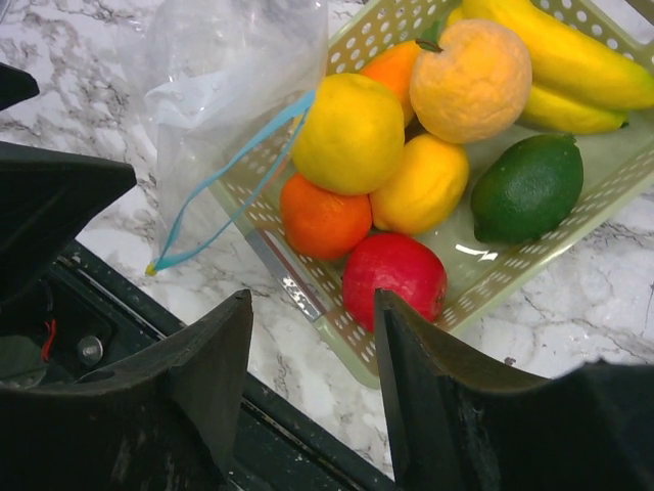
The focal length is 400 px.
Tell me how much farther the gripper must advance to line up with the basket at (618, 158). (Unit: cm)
16.8 centimetres

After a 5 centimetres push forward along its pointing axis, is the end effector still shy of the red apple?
yes

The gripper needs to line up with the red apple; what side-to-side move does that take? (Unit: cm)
4.7 centimetres to the right

